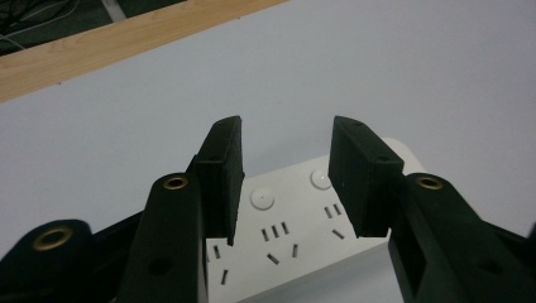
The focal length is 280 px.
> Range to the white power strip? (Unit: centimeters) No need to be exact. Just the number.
16
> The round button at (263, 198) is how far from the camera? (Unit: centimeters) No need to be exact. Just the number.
17
